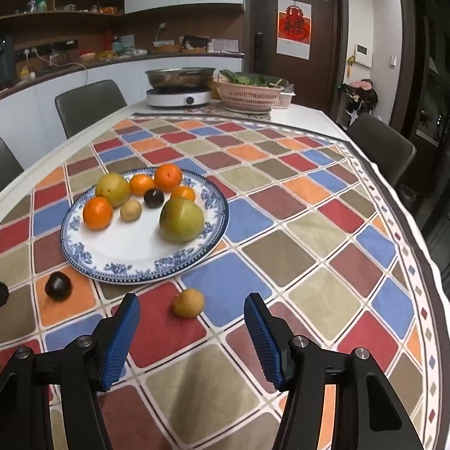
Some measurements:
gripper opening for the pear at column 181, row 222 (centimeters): 5
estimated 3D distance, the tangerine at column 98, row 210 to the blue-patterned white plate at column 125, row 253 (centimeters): 6
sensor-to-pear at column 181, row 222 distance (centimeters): 22
